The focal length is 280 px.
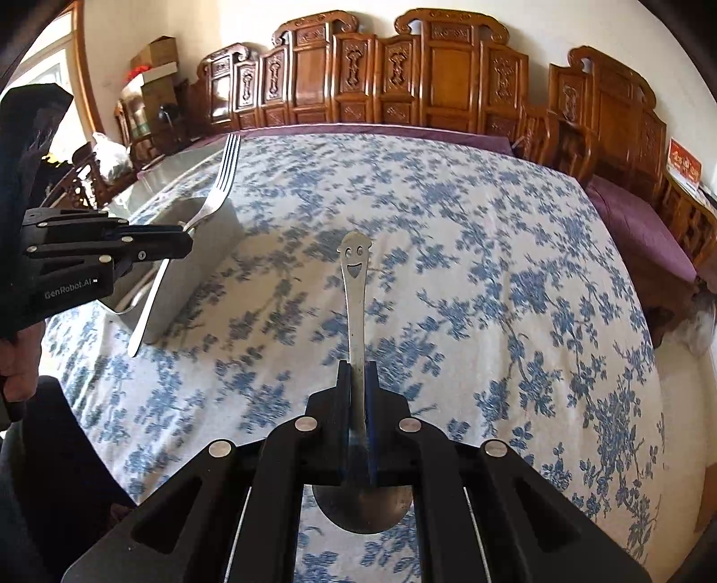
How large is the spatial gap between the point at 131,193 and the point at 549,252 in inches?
41.83

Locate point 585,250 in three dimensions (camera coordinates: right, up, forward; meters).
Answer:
(0.330, 0.075, 0.291)

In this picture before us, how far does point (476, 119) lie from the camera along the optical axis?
0.935 m

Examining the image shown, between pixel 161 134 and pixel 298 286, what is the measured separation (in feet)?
6.512

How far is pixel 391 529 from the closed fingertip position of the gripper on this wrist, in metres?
0.111

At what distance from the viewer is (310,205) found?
0.382 metres

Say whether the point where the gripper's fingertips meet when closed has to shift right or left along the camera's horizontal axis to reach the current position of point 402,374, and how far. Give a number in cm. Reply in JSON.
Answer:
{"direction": "right", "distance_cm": 3.4}

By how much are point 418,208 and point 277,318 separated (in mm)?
239

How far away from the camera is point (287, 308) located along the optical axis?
0.258m

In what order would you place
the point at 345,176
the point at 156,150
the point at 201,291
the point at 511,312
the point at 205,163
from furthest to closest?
1. the point at 156,150
2. the point at 205,163
3. the point at 345,176
4. the point at 201,291
5. the point at 511,312

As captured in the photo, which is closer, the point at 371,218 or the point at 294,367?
the point at 294,367

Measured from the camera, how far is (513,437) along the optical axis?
163 mm

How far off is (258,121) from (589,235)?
1.703 m

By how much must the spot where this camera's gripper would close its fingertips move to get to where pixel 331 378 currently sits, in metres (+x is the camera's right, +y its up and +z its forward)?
(-0.021, -0.023, 0.080)

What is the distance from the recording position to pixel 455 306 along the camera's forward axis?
24.7 centimetres

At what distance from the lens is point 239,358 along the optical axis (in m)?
0.225

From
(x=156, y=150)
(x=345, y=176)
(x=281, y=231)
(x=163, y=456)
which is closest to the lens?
(x=163, y=456)

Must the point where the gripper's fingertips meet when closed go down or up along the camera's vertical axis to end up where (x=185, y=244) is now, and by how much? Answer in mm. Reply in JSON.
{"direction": "up", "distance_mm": 75}

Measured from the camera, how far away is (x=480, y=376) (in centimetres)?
20.0

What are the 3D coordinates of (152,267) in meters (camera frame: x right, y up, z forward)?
(-0.295, 0.050, 0.316)

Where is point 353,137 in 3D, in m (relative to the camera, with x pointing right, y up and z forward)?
(-0.008, 0.414, 0.605)

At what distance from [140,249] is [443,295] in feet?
0.815

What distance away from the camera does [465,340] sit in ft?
0.728

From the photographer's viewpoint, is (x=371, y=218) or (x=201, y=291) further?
(x=371, y=218)

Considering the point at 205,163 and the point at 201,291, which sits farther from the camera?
the point at 205,163

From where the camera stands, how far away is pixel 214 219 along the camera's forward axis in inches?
11.24

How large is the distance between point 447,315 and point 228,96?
1.929 metres
